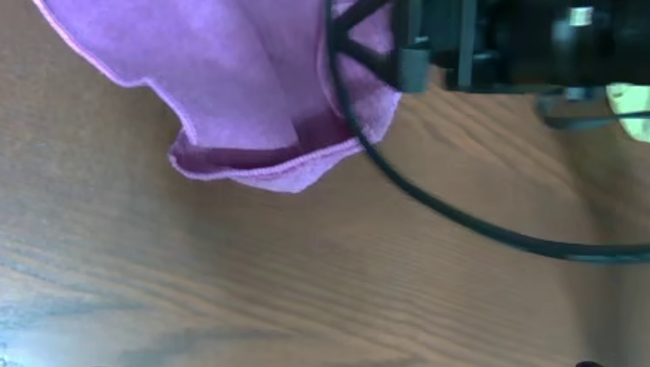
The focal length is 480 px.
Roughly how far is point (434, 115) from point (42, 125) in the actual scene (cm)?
It's about 29.3 cm.
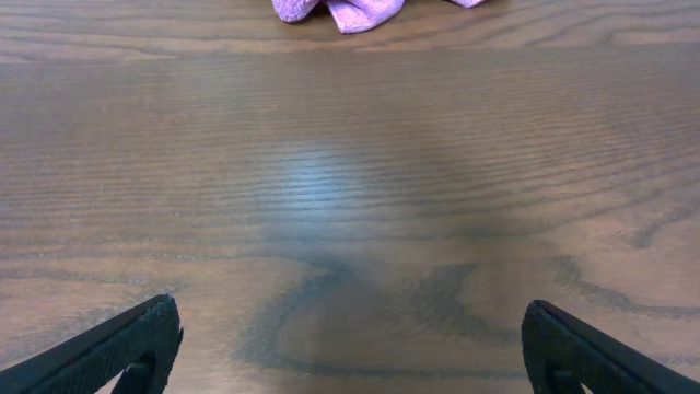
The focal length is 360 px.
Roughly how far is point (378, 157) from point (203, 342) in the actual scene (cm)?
It's about 14.6 cm.
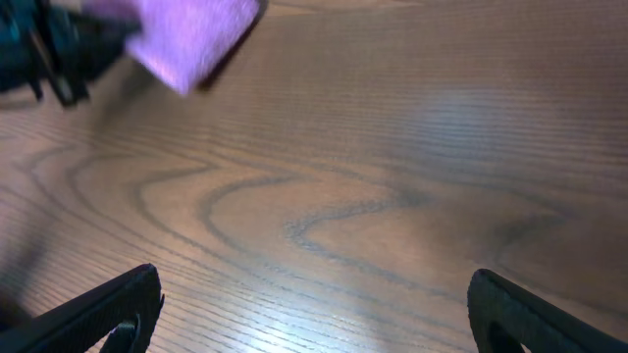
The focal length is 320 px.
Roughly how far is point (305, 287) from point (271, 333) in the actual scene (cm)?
It's about 4.3 cm.
